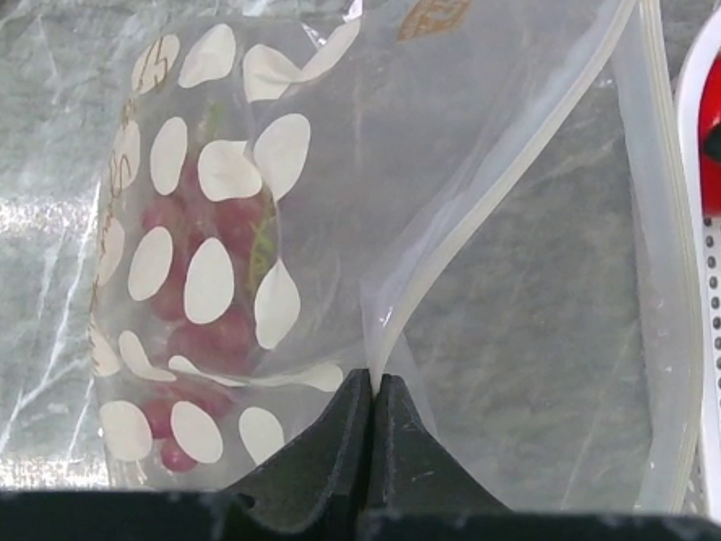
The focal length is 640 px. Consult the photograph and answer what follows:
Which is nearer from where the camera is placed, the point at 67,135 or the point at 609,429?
the point at 67,135

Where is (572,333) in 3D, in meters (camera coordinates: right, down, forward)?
(0.119, 0.035, 0.346)

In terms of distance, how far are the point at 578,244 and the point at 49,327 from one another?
276mm

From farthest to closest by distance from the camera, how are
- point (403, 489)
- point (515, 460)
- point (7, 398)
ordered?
1. point (515, 460)
2. point (7, 398)
3. point (403, 489)

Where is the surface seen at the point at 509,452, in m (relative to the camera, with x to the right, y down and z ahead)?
(0.082, 0.101, 0.342)

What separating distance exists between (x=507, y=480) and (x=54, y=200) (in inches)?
10.74

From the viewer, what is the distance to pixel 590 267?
34.8 cm

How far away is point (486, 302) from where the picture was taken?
341mm

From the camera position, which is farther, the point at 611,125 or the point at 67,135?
the point at 611,125

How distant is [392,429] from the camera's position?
4.09 inches

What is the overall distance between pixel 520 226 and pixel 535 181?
0.086ft

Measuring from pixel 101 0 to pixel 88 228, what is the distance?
108 mm

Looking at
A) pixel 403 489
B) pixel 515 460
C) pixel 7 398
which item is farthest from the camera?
pixel 515 460

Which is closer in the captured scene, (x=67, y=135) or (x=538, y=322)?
(x=67, y=135)

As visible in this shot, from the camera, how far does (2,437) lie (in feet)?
1.018

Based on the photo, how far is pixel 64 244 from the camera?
31.5 cm

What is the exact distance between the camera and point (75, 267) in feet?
1.034

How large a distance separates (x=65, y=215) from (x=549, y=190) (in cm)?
24.7

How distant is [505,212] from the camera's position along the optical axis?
34.3cm

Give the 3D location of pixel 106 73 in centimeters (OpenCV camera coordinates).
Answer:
(-12.1, -9.3, 31.8)

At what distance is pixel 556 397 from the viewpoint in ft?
1.132

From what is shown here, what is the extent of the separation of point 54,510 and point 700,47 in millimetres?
301

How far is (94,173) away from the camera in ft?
1.039
